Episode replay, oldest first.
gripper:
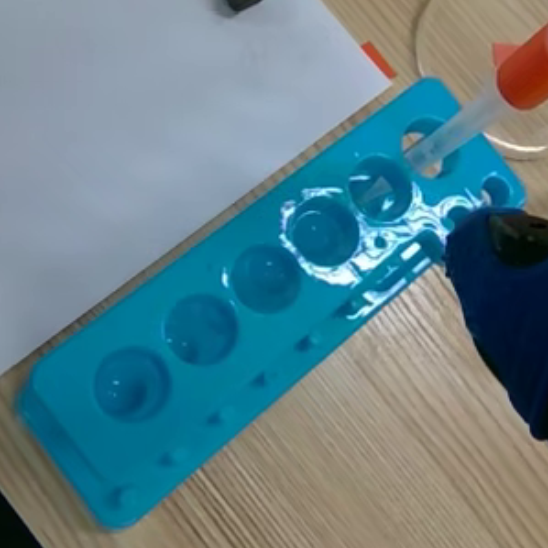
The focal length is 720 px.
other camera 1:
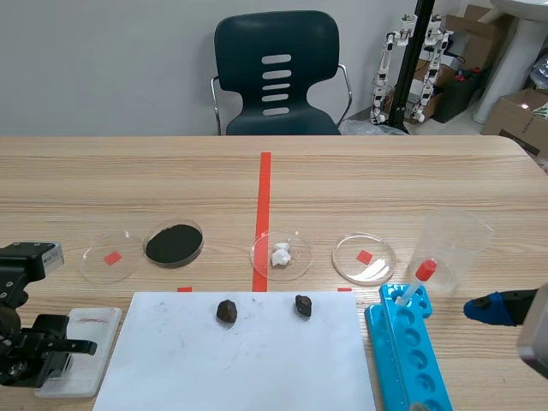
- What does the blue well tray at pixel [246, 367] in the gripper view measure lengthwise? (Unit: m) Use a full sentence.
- A ruler laid along the blue well tray at pixel [246, 367] in the gripper view would read about 0.156 m.
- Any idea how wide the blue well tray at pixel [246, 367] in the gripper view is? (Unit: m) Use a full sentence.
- The real width of the blue well tray at pixel [246, 367] in the gripper view is roughly 0.048 m.
